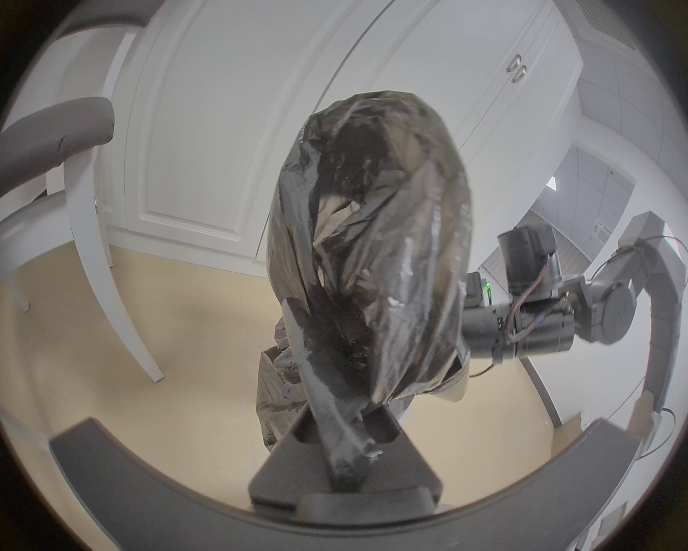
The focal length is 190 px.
The z-distance from the camera to pixel (249, 116) is 27.5 cm.
The z-distance from the camera to pixel (410, 430) is 43.8 cm.
The z-distance from the camera to pixel (192, 185) is 32.9 cm.
The z-distance from the camera to pixel (192, 208) is 36.5 cm.
The z-distance from the camera to pixel (216, 258) is 49.2 cm.
The z-distance from the camera to pixel (440, 407) is 55.4 cm.
The actual distance between pixel (215, 404) and pixel (249, 116) is close to 58.5 cm.
Seen from the camera, pixel (215, 404) lies at a depth of 28.3 cm.
